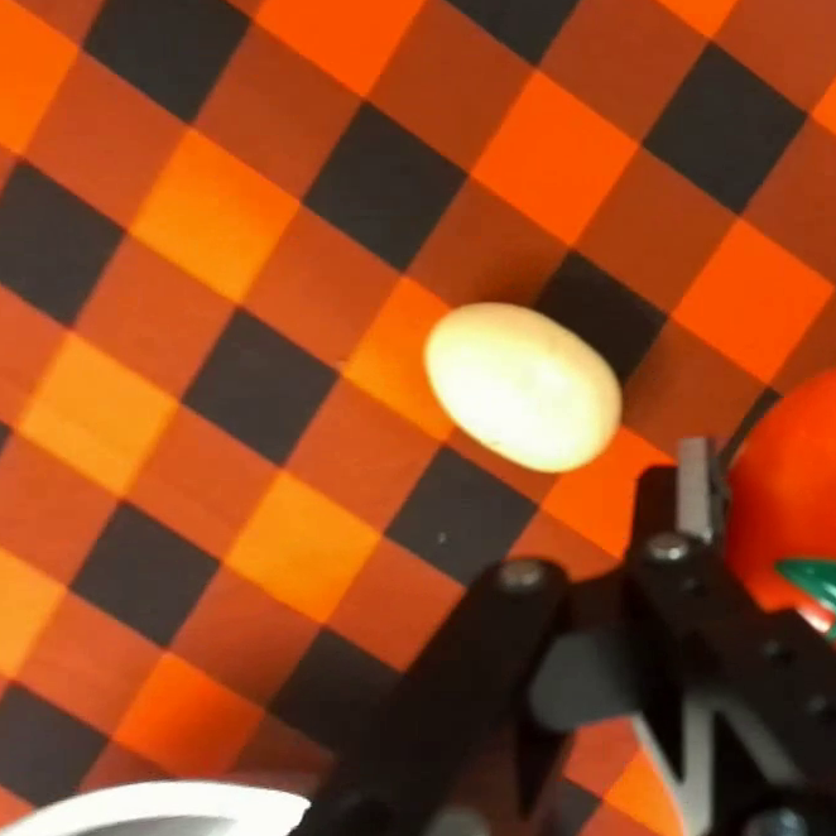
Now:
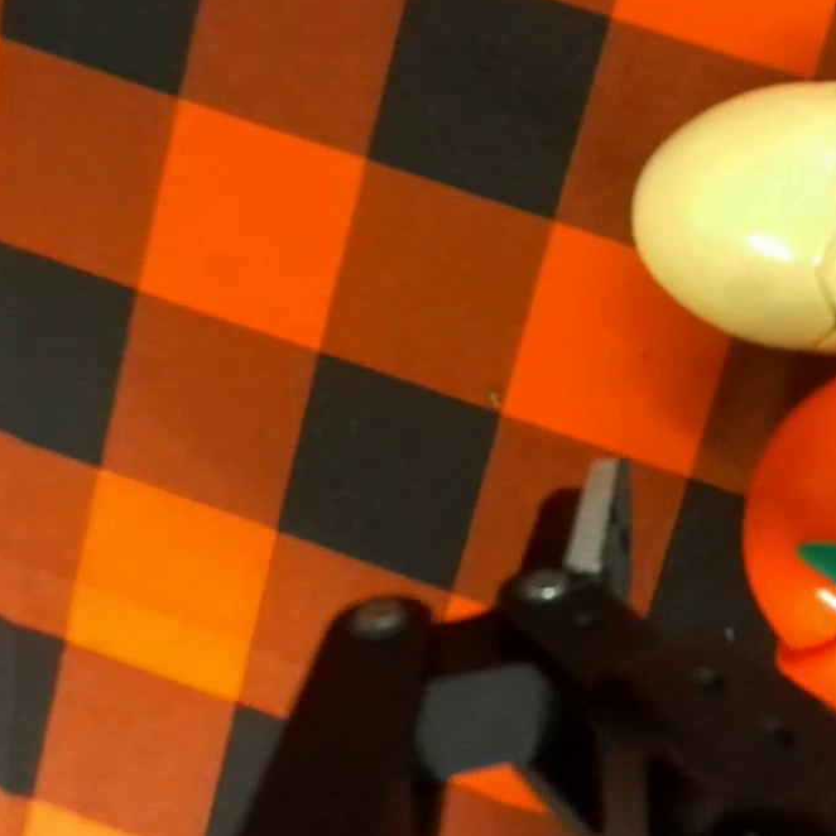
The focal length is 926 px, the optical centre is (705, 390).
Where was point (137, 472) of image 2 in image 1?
[93, 340]
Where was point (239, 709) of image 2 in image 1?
[118, 502]
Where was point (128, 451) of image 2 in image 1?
[91, 325]
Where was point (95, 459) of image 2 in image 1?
[66, 323]
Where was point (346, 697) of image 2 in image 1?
on the gripper
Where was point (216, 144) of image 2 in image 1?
[208, 162]
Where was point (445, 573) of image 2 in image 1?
[278, 456]
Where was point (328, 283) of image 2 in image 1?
[255, 266]
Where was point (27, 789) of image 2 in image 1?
out of view
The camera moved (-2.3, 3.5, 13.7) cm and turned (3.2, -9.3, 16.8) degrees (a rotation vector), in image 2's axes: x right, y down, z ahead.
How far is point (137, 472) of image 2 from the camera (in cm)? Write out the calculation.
In image 1: (93, 340)
Lens distortion: small
With the camera's turn undone = (93, 340) rotated by (-3.2, 9.3, -16.8) degrees = (304, 537)
Parallax in x = 304 − 137 = 167 px
Pixels from centre = 304 − 705 = -401 px
Depth = (focal length × move right − pixels from centre × move ahead) / parallax = (926 × (-2.3) − (-401) × 13.7) / 167 = (-2129.8 − (-5493.7)) / 167 = 3363.9 / 167 = 20.1 cm
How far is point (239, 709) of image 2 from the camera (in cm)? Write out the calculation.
In image 1: (118, 502)
Lens distortion: small
With the camera's turn undone = (118, 502) rotated by (-3.2, 9.3, -16.8) degrees = (362, 677)
Parallax in x = 362 − 239 = 123 px
Pixels from centre = 362 − 705 = -343 px
Depth = (focal length × move right − pixels from centre × move ahead) / parallax = (926 × (-2.3) − (-343) × 13.7) / 123 = (-2129.8 − (-4699.1)) / 123 = 2569.3 / 123 = 20.9 cm
